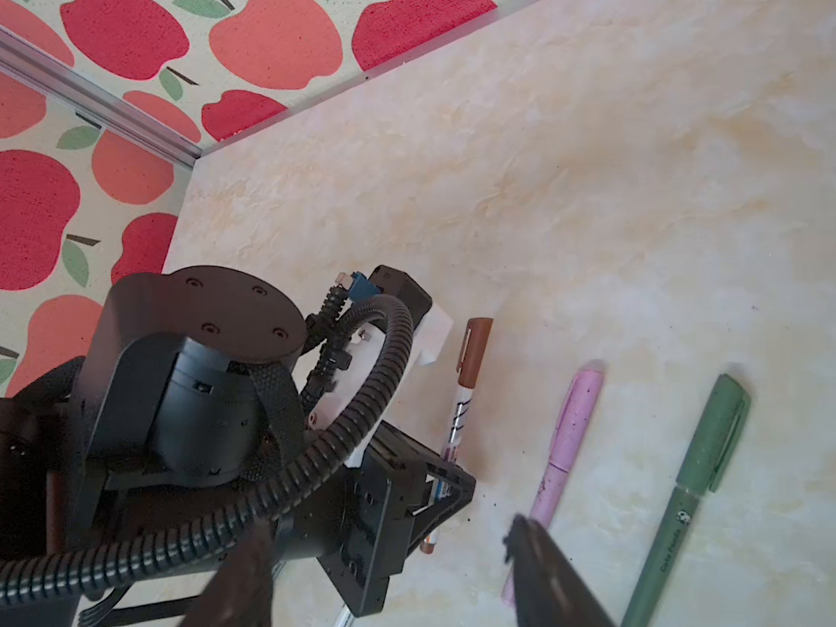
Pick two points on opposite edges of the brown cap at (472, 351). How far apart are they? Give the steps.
Actual size ≈ 4.6 cm
Edges: (463, 386), (481, 317)
Size in pixels = √((481 − 463)² + (386 − 317)²) = 71 px
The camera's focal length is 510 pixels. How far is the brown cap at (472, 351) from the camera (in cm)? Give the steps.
Depth = focal length × actual size ÷ size in pixels = 510 × 4.6 ÷ 71 = 33.0 cm
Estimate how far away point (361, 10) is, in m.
0.56
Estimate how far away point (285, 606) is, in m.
0.41
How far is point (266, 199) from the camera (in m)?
0.65
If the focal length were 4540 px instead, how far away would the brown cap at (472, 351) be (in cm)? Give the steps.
Depth = focal length × actual size ÷ size in pixels = 4540 × 4.6 ÷ 71 = 294.1 cm
